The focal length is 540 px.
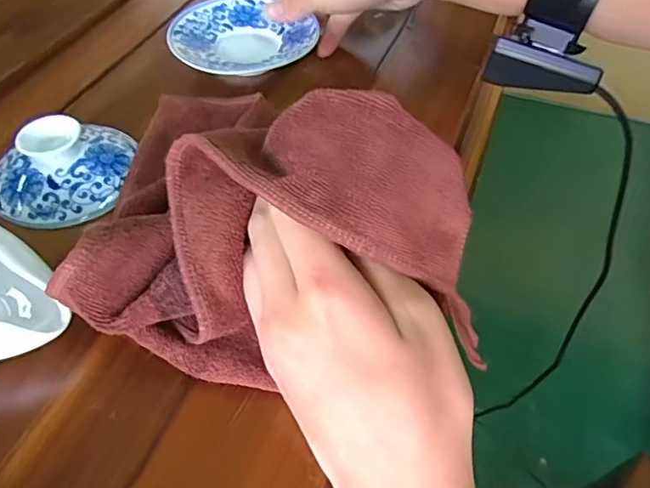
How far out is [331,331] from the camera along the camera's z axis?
179 millimetres

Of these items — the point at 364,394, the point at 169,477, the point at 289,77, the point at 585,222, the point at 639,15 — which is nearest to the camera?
the point at 364,394

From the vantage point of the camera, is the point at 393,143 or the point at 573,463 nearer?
the point at 393,143

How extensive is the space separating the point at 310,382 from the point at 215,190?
8.8 cm

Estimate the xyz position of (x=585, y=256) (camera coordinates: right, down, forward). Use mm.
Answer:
(625, 30, 1269)

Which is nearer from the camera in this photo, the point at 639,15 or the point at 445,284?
the point at 445,284

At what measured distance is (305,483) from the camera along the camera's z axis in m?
0.20

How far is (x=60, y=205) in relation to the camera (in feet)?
0.95

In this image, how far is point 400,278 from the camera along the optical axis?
0.20m

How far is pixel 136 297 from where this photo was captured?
0.747 ft

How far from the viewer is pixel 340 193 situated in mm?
188

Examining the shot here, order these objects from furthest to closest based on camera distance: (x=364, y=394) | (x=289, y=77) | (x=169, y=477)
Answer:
(x=289, y=77), (x=169, y=477), (x=364, y=394)

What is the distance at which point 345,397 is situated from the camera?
18.0cm

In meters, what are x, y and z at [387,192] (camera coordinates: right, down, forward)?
(0.022, -0.018, 0.189)

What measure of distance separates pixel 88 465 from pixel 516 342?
3.625 feet

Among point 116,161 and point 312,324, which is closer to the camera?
point 312,324

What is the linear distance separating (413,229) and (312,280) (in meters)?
0.04

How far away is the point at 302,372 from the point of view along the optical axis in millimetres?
189

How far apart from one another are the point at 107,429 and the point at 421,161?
0.16m

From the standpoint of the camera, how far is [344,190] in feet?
0.62

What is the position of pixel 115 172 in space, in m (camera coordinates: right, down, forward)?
(-0.115, -0.039, 0.303)

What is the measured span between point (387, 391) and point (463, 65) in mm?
302

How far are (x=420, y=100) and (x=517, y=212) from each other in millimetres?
886
